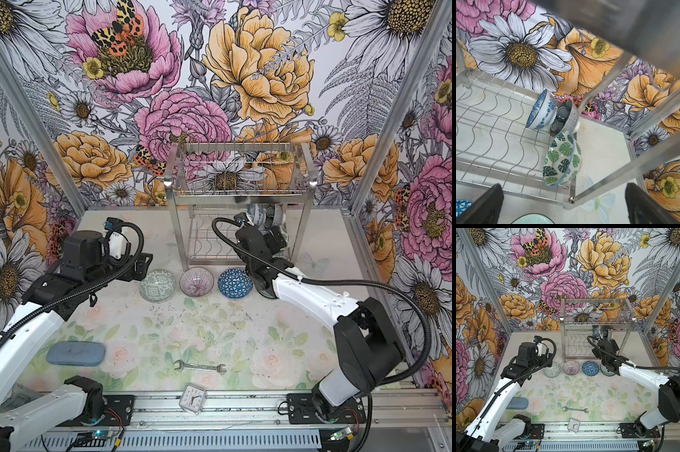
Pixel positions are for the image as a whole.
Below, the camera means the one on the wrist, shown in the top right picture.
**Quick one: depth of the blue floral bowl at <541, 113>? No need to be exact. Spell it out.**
Thirty-one centimetres

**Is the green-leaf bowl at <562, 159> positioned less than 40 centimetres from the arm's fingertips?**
Yep

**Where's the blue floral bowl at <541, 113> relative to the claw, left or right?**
Left

